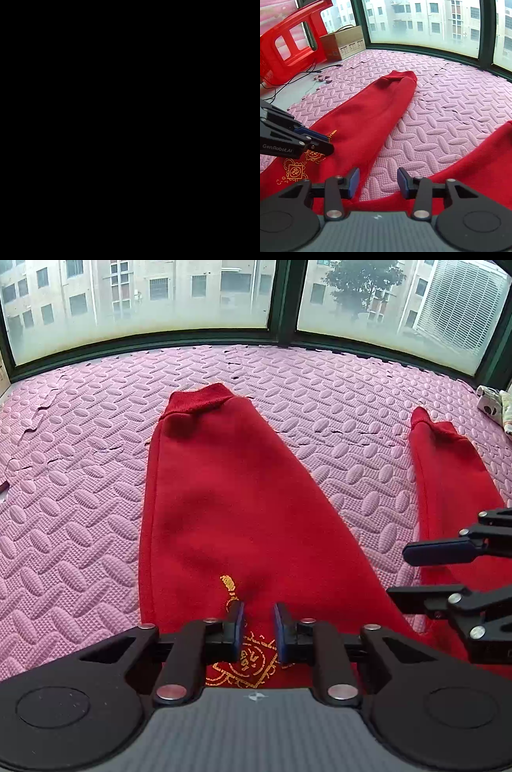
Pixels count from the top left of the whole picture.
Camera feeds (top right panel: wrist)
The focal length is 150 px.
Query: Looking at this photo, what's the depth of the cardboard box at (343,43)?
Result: It's roughly 605mm from the lens.
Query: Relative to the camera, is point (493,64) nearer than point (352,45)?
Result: yep
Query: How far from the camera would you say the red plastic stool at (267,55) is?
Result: It's about 439mm away.
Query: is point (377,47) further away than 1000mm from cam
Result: nope
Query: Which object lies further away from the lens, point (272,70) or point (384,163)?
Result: Point (272,70) is the farther one.
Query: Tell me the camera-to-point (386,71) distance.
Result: I'd say 420mm.
